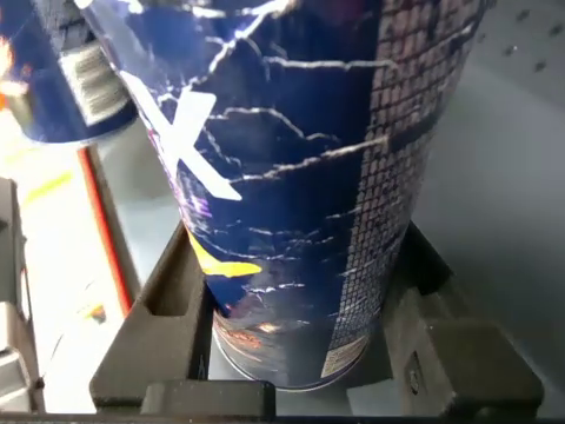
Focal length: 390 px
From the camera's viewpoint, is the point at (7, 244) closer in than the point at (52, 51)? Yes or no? no
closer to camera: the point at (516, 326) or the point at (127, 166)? the point at (516, 326)
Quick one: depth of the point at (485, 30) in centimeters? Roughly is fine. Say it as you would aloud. twenty-eight centimetres
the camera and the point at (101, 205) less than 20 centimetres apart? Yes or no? no
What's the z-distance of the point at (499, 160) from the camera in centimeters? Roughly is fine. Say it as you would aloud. twenty-three centimetres
